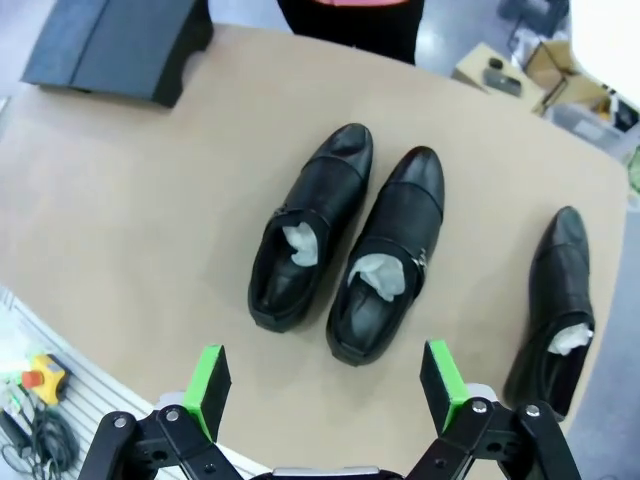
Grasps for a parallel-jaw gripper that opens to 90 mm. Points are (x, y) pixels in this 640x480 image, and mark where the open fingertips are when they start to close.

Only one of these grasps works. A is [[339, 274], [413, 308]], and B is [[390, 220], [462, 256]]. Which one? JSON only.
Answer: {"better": "A", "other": "finger_hits_object"}

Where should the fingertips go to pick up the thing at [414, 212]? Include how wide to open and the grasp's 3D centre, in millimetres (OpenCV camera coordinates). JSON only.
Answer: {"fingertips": [[352, 243], [428, 281]], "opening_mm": 90, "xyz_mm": [74, 15, 375]}

